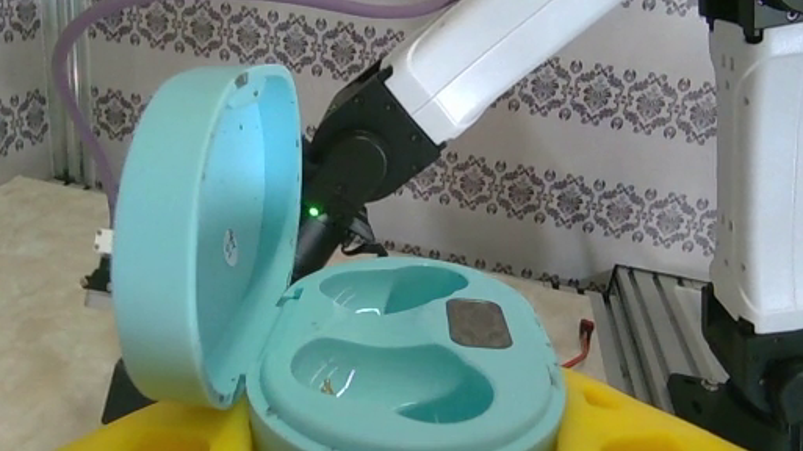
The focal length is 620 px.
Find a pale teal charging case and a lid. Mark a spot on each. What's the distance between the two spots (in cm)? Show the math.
Pale teal charging case: at (399, 378), depth ≈ 8.1 cm
Lid: at (212, 226), depth ≈ 8.0 cm
Gap in the image plane ≈ 3.2 cm
Depth gap = 8.1 − 8.0 = 0.1 cm
Total distance = √(gap in the image plane² + depth gap²) = √(3.2² + 0.1²) = 3.2 cm
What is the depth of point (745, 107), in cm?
34.2
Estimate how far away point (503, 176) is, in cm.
74.7
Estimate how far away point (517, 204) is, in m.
0.756
